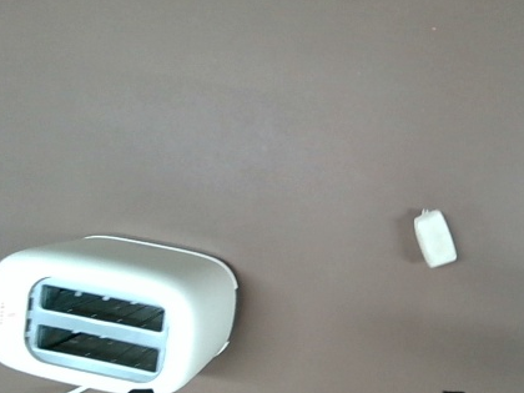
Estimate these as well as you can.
<question>how long the object @ (434, 240) in real life
Report lengths in centimeters.</question>
<answer>6.9</answer>
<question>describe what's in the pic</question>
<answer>A white two-slot toaster sits at the lower left of a plain brownish surface, with a small white rounded object off to the right.</answer>
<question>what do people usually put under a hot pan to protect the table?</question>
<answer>A trivet</answer>
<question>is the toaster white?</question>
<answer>Yes, it's white.</answer>
<question>Tell me the width of the object @ (434, 240) in the real world. Report lengths in centimeters.</question>
<answer>4.0</answer>
